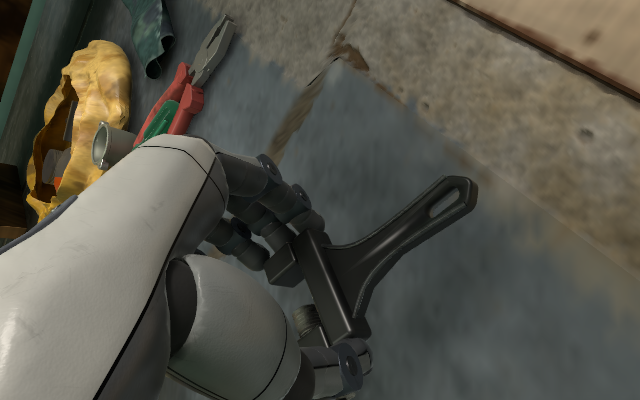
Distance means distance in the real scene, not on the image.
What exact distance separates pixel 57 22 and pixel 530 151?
3.206ft

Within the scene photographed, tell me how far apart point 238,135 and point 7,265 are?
0.296 meters

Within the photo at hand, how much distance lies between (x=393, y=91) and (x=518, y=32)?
7.4cm

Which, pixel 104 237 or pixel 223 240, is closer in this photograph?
pixel 104 237

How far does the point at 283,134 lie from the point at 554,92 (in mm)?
187

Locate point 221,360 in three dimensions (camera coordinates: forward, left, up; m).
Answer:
(0.097, 0.022, -0.036)

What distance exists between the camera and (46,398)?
63mm

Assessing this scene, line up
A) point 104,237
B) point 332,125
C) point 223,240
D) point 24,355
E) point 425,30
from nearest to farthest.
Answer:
point 24,355 < point 104,237 < point 223,240 < point 425,30 < point 332,125

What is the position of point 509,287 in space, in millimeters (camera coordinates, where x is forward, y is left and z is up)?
(195, -86, -40)

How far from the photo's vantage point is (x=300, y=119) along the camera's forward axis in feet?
1.032

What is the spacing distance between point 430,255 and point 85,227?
174mm

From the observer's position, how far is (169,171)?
0.370 ft

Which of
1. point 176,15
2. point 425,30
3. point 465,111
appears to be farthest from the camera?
point 176,15

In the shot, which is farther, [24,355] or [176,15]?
[176,15]

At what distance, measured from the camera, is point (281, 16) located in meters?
0.350

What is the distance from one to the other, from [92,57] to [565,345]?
59.0 centimetres

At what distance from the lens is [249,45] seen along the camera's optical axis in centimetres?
37.3

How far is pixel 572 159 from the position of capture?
0.187 m

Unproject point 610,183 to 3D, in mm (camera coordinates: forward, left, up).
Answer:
(176, -119, 7)

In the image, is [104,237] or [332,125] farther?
[332,125]

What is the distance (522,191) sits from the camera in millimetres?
198

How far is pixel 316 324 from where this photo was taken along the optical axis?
19.1 cm

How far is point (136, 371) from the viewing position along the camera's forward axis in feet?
0.246
